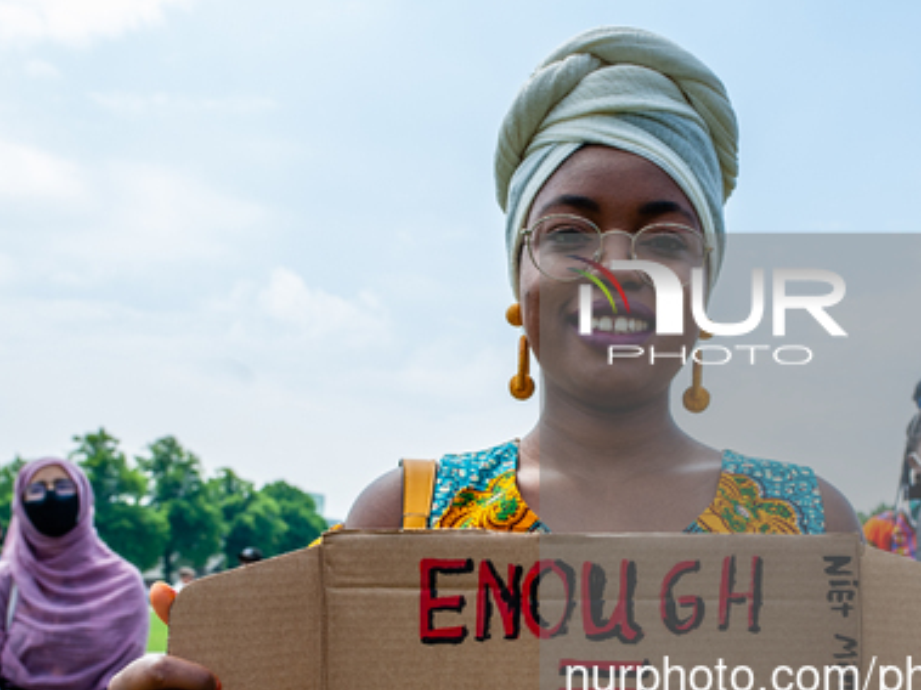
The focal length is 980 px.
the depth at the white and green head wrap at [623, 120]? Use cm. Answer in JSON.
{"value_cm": 76.6}
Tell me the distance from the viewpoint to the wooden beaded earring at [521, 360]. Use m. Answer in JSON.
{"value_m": 0.900}
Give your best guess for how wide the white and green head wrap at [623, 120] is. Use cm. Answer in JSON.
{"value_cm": 18.7}
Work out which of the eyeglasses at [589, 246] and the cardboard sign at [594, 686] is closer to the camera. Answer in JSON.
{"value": "cardboard sign"}
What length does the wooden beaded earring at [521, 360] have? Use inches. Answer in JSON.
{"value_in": 3.4}
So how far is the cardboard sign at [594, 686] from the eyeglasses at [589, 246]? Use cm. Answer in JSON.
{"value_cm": 33.0}
